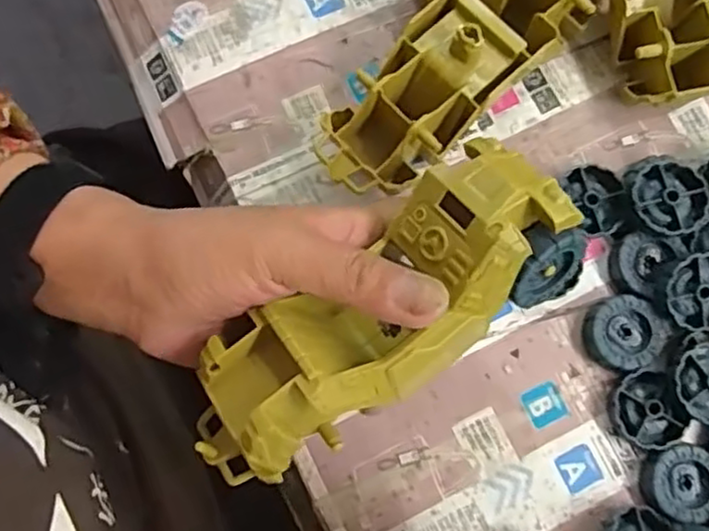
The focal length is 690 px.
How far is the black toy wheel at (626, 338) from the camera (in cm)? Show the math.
Edge pixels: (581, 333), (671, 333)
Actual size ≈ 4.7 cm
Size in the image = 671 - 581 = 90 px
Depth = focal length × actual size / size in the image = 690 × 4.7 / 90 = 36.0 cm
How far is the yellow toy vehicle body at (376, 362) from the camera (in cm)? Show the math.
Edge pixels: (201, 452), (554, 177)
Actual size ≈ 17.8 cm
Size in the image = √((554 - 201)² + (452 - 177)²) = 447 px
Depth = focal length × actual size / size in the image = 690 × 17.8 / 447 = 27.5 cm
